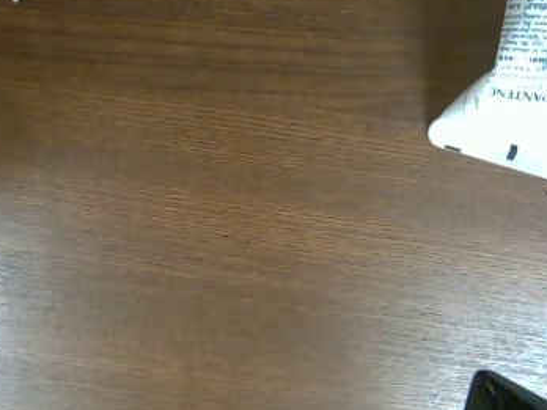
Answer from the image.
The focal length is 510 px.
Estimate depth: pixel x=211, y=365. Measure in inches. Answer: roughly 11.9 in
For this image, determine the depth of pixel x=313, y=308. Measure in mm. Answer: roughly 291 mm
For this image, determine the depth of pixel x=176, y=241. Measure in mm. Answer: roughly 279 mm
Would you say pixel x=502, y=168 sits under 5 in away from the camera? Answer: no
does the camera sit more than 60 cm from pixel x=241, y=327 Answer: no
